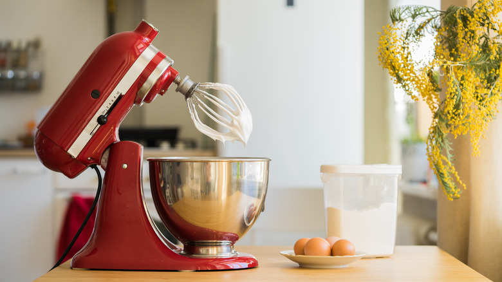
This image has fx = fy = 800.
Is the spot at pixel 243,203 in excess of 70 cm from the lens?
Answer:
yes
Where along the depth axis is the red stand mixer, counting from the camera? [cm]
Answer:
148 cm
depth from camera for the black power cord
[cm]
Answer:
152 cm
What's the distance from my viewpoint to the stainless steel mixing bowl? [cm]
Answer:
142 cm
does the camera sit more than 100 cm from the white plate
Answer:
yes
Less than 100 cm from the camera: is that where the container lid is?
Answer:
no
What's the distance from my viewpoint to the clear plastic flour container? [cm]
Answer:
158 cm
